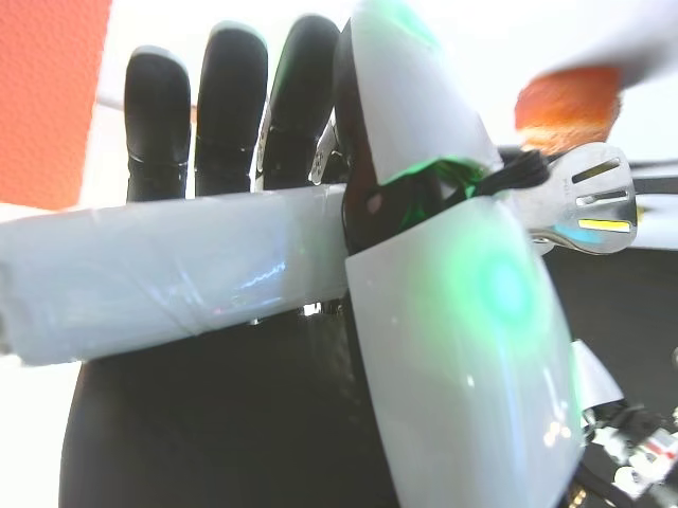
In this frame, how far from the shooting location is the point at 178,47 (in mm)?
184

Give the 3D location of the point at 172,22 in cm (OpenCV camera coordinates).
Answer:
(-8.5, -12.7, 16.3)

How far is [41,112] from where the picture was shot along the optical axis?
12.5 centimetres

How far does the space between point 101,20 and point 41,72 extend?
0.113ft

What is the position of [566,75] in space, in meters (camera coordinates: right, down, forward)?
(0.103, -0.090, 0.147)

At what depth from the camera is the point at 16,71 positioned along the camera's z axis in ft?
0.380

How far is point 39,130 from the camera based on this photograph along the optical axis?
126 millimetres

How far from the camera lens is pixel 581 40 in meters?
0.128

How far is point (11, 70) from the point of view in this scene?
11.5 cm

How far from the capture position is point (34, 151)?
0.126 metres

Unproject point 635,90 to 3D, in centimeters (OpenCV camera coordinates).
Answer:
(13.8, -8.6, 14.9)

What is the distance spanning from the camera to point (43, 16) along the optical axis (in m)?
0.118

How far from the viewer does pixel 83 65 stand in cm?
13.3
